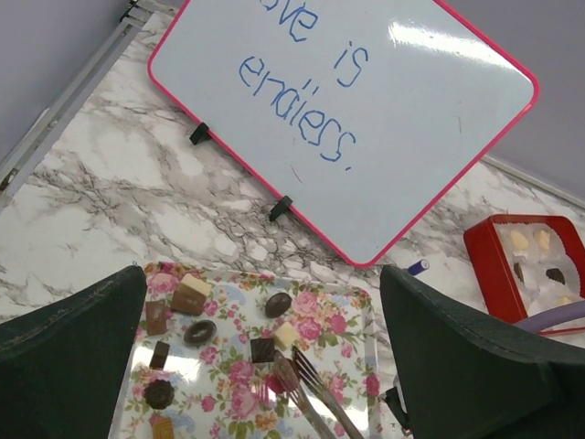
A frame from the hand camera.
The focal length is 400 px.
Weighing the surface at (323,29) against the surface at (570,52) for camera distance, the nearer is the surface at (323,29).
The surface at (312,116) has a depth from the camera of 50.7 cm.
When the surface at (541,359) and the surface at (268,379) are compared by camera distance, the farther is the surface at (268,379).
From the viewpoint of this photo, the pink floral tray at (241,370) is 44.0 cm away.
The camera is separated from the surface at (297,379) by 45.5 cm.
